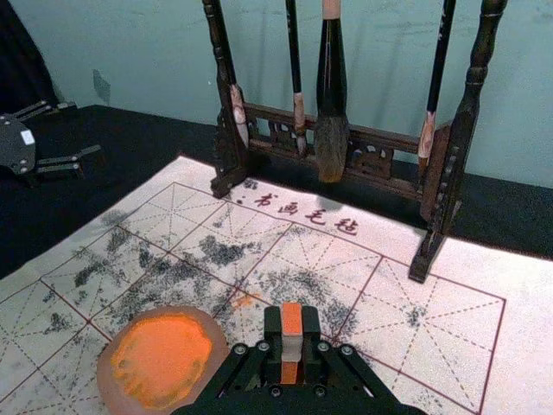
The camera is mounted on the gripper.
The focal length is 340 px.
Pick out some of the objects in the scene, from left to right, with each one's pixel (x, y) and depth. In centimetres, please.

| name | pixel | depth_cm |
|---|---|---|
| orange paint dish | [161, 362] | 25.4 |
| calligraphy brush | [236, 93] | 35.9 |
| calligraphy brush | [299, 114] | 32.1 |
| calligraphy brush | [332, 126] | 28.7 |
| dark wooden brush rack | [370, 160] | 31.6 |
| calligraphy brush | [425, 145] | 25.8 |
| white calligraphy felt mat | [477, 335] | 24.9 |

